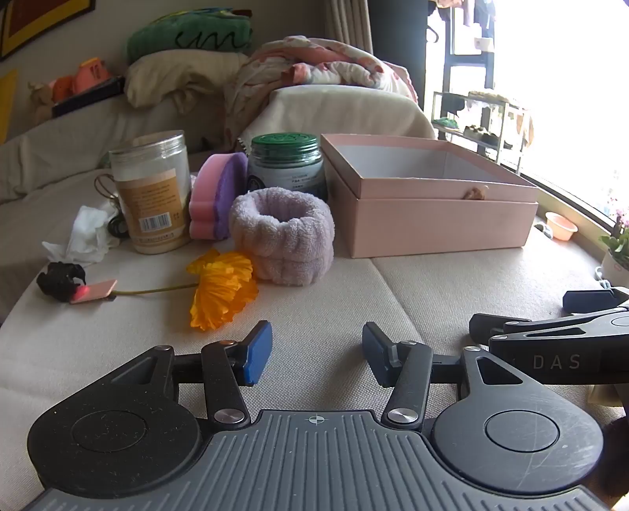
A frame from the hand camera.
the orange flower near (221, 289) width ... 4.1 cm
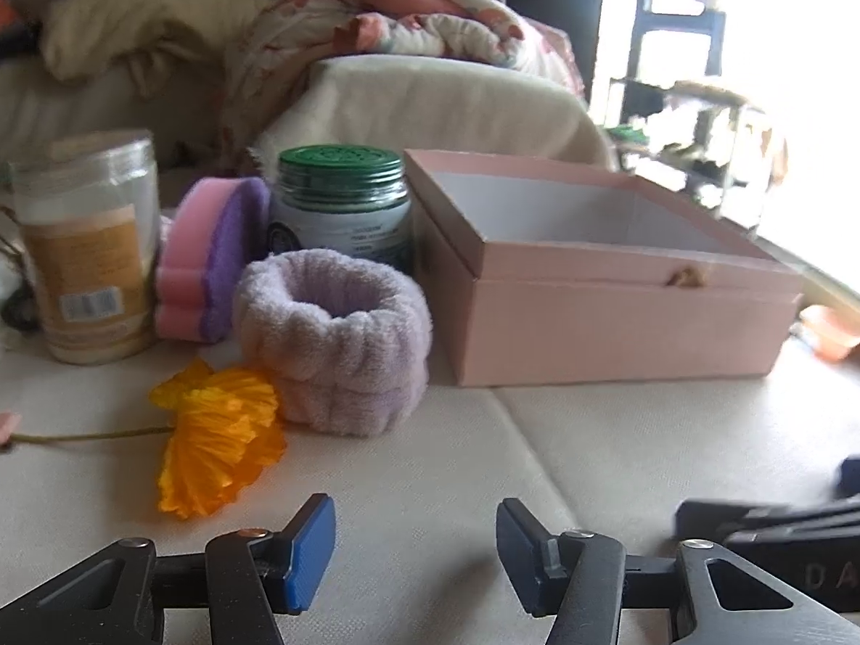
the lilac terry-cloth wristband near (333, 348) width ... 7.1 cm
